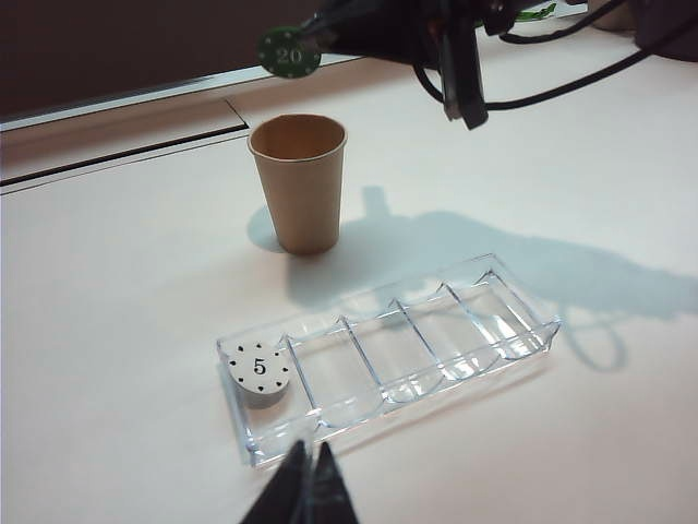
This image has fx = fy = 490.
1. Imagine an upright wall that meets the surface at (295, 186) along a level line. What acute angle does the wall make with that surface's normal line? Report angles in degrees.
82 deg.
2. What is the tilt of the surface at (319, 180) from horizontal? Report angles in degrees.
81 deg.
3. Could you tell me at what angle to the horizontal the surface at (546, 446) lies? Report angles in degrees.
0 deg.
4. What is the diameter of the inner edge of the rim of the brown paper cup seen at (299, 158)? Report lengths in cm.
7 centimeters.
